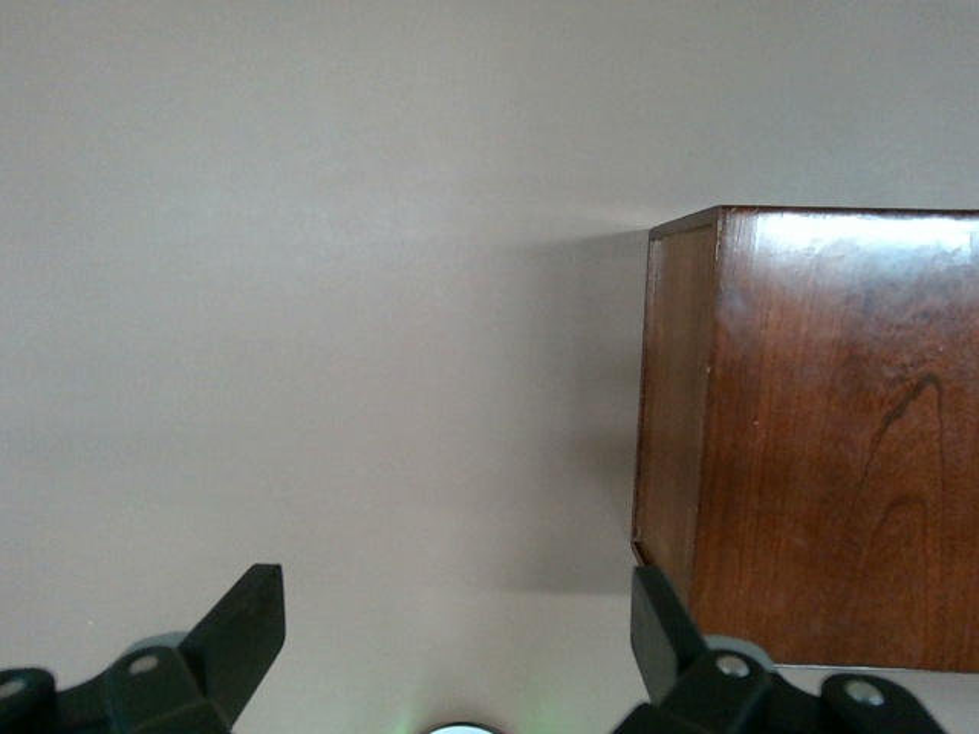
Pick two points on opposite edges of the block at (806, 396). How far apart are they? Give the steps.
Actual size ≈ 34.1 cm
Edge pixels: (806, 208), (806, 662)
Apparent size = 662 − 208 = 454 px
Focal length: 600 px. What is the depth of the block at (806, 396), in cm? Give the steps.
Depth = focal length × actual size ÷ apparent size = 600 × 34.1 ÷ 454 = 45.1 cm
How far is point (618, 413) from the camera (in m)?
0.65
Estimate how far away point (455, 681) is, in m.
0.70
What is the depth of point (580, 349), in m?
0.64
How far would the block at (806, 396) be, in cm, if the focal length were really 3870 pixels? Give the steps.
Depth = focal length × actual size ÷ apparent size = 3870 × 34.1 ÷ 454 = 290.7 cm
